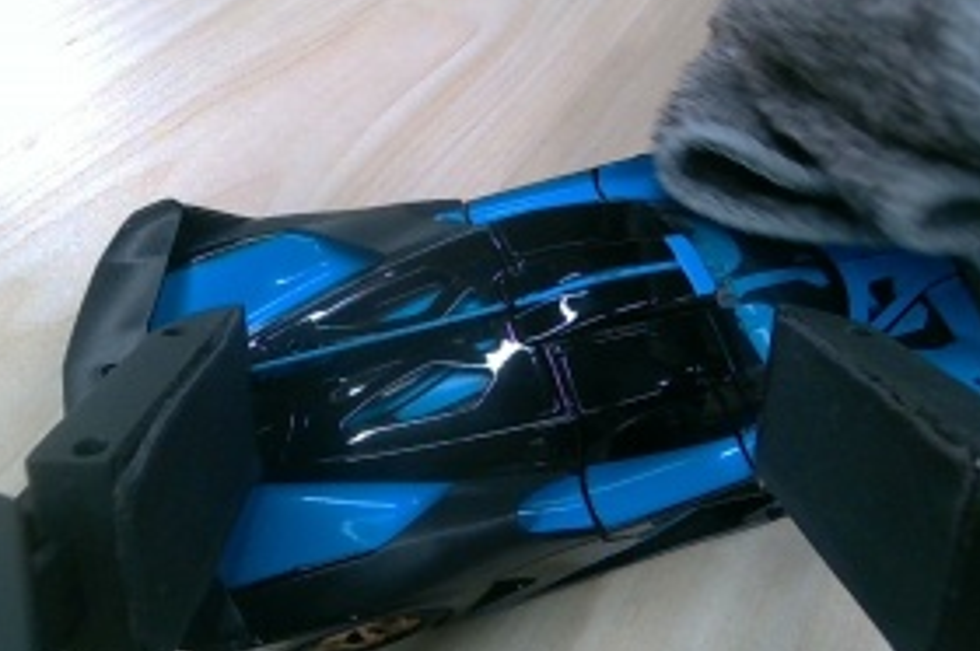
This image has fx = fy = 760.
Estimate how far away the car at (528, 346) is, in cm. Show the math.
True size ≈ 5.9 cm
Opposite edges: (514, 190), (550, 588)
Size in the image = √((550 - 514)² + (588 - 190)²) = 400 px
Depth = focal length · true size / size in the image = 760 · 5.9 / 400 = 11.2 cm
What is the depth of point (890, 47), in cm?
10.5
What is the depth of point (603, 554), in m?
0.108
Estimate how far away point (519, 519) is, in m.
0.101
